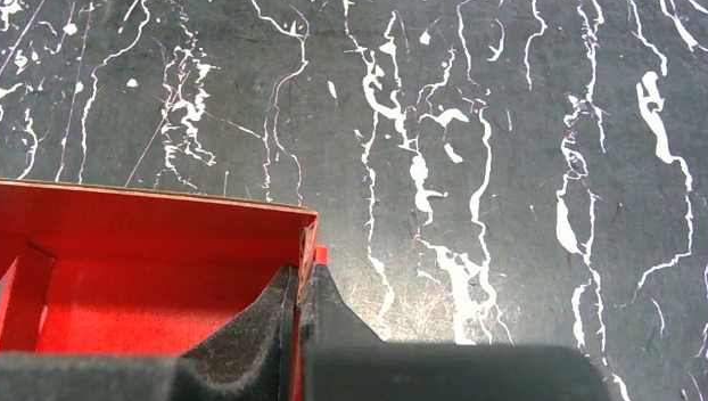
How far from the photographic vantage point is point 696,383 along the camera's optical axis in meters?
0.222

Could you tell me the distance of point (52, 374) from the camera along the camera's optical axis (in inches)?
1.23

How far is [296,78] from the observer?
10.07 inches

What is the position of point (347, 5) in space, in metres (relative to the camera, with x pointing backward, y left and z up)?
(-0.273, 0.004, 0.107)

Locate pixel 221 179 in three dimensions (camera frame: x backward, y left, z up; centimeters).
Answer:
(-23.4, 6.4, 1.0)

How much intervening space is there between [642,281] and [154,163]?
238 millimetres

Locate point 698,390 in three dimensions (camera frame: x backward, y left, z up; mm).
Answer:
(-222, -152, -84)

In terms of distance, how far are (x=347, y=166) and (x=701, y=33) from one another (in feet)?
0.705

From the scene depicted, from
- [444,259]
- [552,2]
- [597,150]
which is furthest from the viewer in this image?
[552,2]

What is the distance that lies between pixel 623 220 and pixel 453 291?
0.304 feet

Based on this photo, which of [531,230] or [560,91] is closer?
[531,230]

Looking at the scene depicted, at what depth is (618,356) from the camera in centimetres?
22.3

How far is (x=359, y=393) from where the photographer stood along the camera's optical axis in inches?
1.24

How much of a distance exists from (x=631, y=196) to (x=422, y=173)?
104mm

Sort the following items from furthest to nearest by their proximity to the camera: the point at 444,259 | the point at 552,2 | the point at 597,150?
the point at 552,2 > the point at 597,150 > the point at 444,259

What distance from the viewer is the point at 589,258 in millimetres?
237

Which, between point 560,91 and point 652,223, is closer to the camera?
point 652,223

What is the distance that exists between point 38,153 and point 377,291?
0.176 metres

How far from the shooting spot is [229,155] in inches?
9.40

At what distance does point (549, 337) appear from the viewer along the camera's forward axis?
0.223 metres

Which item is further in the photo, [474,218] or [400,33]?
[400,33]

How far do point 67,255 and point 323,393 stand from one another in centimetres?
19.9

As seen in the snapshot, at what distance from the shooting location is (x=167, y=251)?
0.178 m
